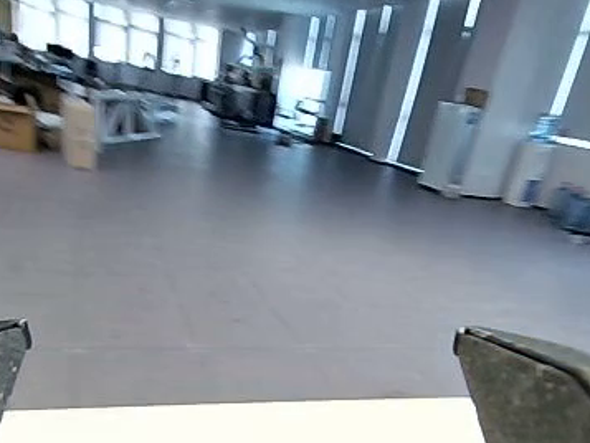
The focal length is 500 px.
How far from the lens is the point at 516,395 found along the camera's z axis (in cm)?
7.7

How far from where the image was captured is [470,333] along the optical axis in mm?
95

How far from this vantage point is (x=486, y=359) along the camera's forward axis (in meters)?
0.09

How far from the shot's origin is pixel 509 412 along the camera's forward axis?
79mm
